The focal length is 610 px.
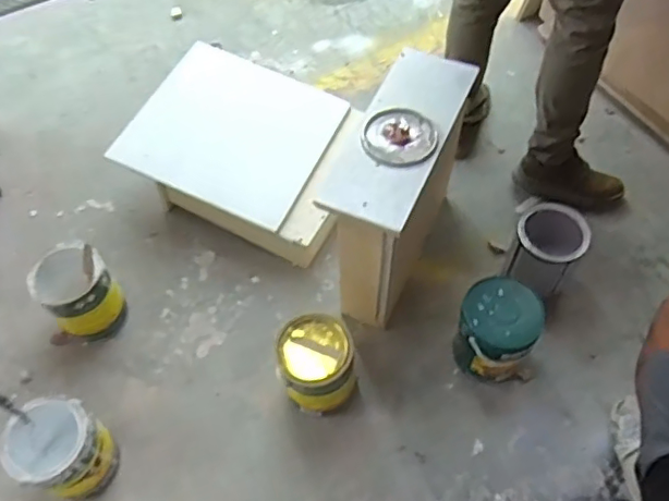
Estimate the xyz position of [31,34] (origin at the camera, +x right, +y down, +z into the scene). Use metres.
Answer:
(-1.064, -0.758, 2.134)

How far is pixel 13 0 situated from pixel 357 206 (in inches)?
72.23

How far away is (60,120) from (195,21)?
60.6 centimetres

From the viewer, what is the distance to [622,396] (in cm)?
140.1

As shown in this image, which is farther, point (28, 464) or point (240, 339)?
point (240, 339)

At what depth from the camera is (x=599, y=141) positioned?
178.6 centimetres

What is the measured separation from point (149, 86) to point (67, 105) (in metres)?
0.27

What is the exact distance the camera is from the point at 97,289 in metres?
1.41

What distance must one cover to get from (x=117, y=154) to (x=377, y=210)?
76.2cm

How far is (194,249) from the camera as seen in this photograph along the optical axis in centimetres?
165.9

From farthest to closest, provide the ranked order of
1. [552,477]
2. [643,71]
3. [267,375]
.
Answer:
[643,71] > [267,375] > [552,477]

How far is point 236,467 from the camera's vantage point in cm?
136.5

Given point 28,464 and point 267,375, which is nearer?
point 28,464

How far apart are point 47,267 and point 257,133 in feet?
2.05

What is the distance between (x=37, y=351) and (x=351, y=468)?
836 mm

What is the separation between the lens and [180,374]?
1.49 meters

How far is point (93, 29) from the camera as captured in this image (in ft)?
6.97

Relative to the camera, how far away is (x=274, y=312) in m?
1.55

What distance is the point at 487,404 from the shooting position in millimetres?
1445

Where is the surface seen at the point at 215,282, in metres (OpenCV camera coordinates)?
(-0.316, 0.085, 1.610)

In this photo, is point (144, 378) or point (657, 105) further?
point (657, 105)

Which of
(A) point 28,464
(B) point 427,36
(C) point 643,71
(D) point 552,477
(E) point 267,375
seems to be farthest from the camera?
(B) point 427,36

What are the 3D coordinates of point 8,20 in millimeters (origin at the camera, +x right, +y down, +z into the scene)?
(-1196, -844, 2232)
